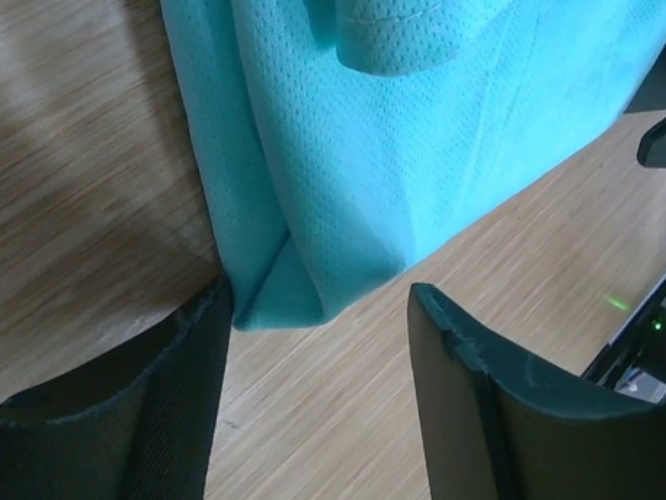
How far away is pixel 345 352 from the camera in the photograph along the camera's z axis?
0.694 ft

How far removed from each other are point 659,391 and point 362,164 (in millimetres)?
569

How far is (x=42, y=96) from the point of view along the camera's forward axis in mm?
98

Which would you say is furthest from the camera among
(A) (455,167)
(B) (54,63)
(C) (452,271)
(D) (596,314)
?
(D) (596,314)

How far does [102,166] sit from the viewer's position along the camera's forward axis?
112 mm

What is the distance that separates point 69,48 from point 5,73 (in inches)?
0.44

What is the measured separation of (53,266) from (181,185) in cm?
3.1

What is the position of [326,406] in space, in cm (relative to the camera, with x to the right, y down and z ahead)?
(-0.3, 5.9, 22.1)

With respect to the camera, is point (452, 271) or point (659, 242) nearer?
point (452, 271)

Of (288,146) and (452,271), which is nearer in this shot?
(288,146)

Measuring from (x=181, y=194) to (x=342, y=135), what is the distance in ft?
0.132

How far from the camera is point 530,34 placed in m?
0.149

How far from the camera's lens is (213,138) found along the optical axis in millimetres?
116

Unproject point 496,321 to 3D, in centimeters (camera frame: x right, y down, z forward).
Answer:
(8.6, 3.8, 30.3)

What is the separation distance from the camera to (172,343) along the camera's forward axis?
0.098 m

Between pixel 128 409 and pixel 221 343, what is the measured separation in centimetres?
6.6

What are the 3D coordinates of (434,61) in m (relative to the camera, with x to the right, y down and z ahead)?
(0.017, -0.031, 0.092)

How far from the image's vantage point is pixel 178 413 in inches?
3.85

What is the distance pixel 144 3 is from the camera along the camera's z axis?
10.2 cm

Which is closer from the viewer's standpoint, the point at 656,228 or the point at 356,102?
the point at 356,102

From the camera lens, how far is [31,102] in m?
0.097

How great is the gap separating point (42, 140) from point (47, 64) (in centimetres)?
1.4

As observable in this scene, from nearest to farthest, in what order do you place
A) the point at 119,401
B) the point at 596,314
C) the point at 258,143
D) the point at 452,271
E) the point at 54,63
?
the point at 119,401
the point at 54,63
the point at 258,143
the point at 452,271
the point at 596,314
